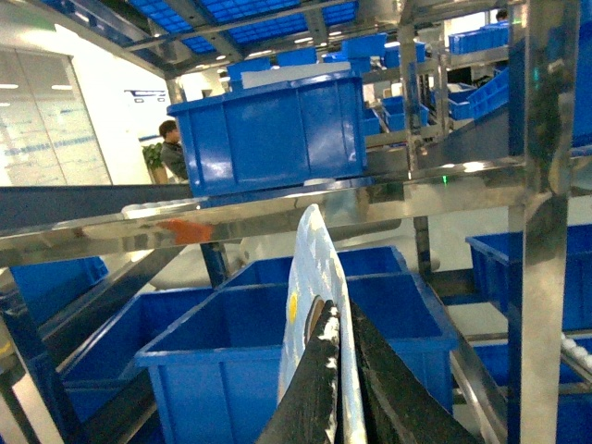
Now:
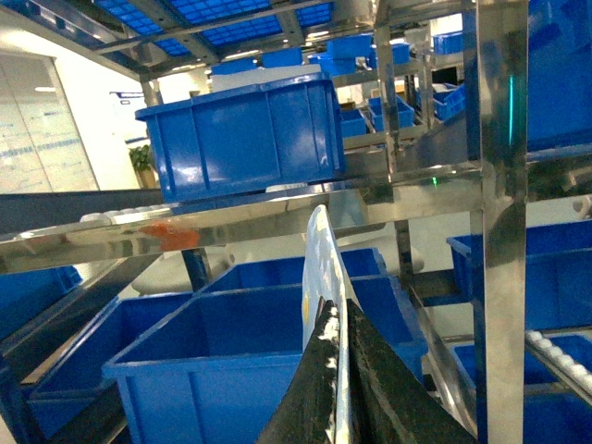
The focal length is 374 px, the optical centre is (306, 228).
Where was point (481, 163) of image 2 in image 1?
[525, 158]
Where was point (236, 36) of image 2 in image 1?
[261, 34]
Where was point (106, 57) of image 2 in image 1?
[135, 54]
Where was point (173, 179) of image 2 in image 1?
[202, 174]
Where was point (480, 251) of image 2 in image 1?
[520, 245]
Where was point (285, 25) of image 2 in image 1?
[311, 23]
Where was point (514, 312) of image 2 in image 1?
[552, 306]
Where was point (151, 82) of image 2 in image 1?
[175, 79]
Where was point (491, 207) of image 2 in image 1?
[533, 202]
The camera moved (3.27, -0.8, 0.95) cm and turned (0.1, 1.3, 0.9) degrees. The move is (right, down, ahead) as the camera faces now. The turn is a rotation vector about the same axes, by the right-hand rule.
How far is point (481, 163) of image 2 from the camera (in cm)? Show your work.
Same point in image 1: (525, 158)
Lens distortion: small
With the camera's turn undone = (525, 158) rotated by (-0.1, -1.3, -0.9) degrees = (513, 156)
Disparity in x = 513 - 481 = 32 px
Pixels from centre = 513 - 306 = 207 px
Depth = (focal length * move right - pixels from centre * move ahead) / disparity = (374 * 3.27 - 207 * 0.95) / 32 = (1222.98 - 196.65) / 32 = 1026.33 / 32 = 32.1 cm
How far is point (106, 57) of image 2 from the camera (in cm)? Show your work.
Same point in image 1: (135, 54)
Lens distortion: small
With the camera's turn undone = (135, 54) rotated by (-0.1, -1.3, -0.9) degrees = (122, 56)
Disparity in x = 122 - 106 = 16 px
Pixels from centre = 122 - 306 = -184 px
Depth = (focal length * move right - pixels from centre * move ahead) / disparity = (374 * 3.27 - (-184) * 0.95) / 16 = (1222.98 - (-174.8)) / 16 = 1397.78 / 16 = 87.4 cm
